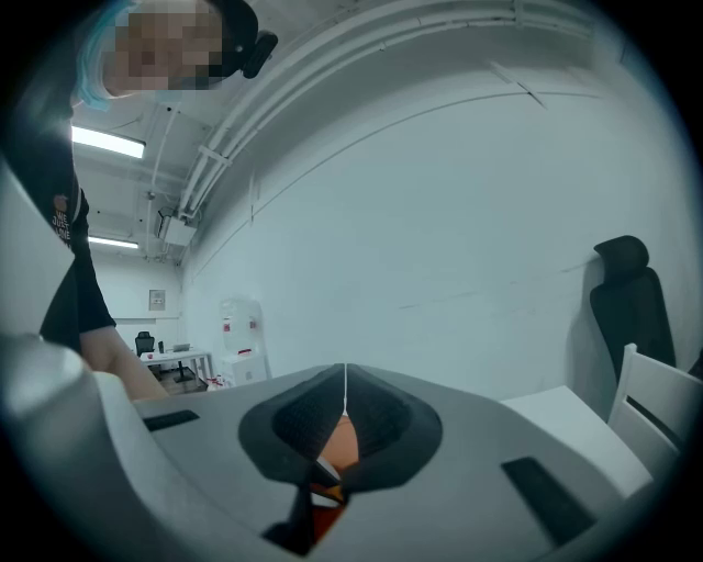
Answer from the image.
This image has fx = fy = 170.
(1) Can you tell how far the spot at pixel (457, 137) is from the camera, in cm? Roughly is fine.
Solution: 63
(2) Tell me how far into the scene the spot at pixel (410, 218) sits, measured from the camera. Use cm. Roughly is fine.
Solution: 73
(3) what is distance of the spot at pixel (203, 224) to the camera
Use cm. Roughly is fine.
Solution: 260
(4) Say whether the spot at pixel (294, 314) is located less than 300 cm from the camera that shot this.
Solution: Yes.
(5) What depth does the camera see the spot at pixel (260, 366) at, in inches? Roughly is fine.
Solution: 44
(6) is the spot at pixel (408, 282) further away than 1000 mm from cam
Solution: No.
